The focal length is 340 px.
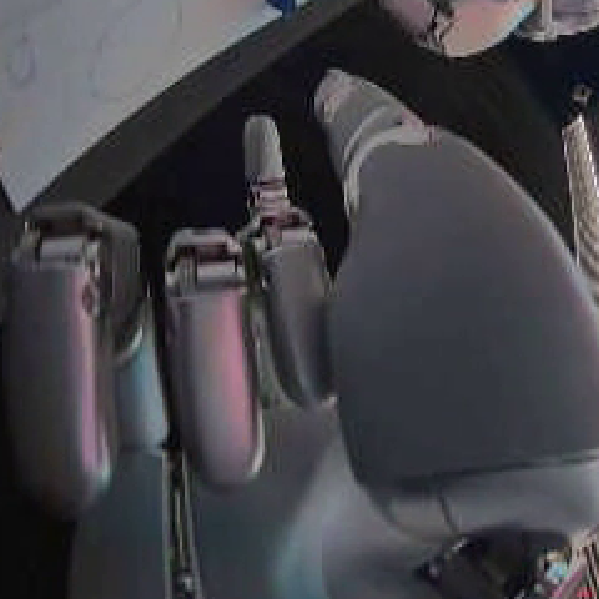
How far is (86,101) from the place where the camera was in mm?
155

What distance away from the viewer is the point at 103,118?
0.183 meters

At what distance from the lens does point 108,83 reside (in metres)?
0.162

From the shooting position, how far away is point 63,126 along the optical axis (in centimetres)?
15.4

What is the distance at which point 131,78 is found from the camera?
17.7cm

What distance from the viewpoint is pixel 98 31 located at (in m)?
0.124

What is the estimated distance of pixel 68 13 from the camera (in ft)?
0.332

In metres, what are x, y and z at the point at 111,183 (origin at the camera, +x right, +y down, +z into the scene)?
(-0.173, -0.074, 0.275)

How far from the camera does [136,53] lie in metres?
0.162

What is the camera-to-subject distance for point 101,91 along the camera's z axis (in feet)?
0.526

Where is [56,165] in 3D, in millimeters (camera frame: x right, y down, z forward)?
(-153, -55, 174)

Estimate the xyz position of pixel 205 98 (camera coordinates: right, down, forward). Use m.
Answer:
(-0.104, -0.164, 0.323)
